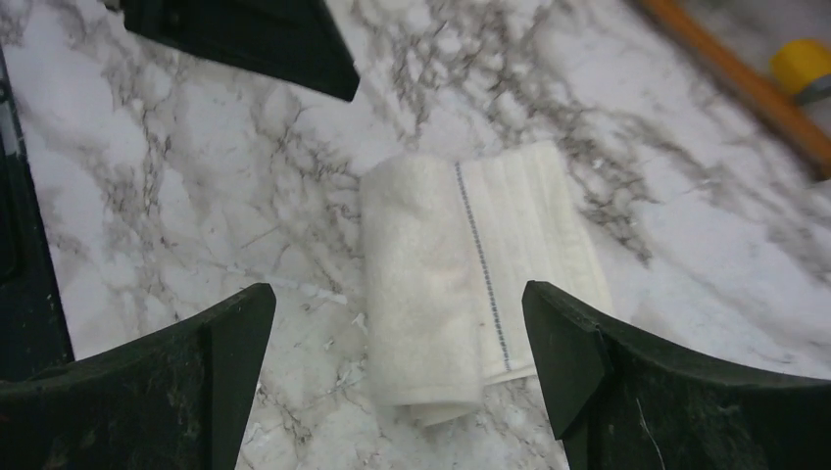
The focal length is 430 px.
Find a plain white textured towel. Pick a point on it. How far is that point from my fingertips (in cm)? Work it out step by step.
Where the fingertips would meet: pixel (399, 290), depth ≈ 14.9 cm
Plain white textured towel: pixel (471, 225), depth ≈ 29.5 cm
Forward = object depth - fingertip depth = 29.5 - 14.9 = 14.6 cm
Right of the fingertips ≈ 4.4 cm
Down from the fingertips ≈ -2.7 cm
Total distance = sqrt(forward^2 + right^2 + down^2) = sqrt(14.6^2 + 4.4^2 + (-2.7)^2) = 15.5 cm
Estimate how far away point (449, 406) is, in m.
0.234
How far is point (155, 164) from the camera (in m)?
0.333
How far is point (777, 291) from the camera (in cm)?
30.1
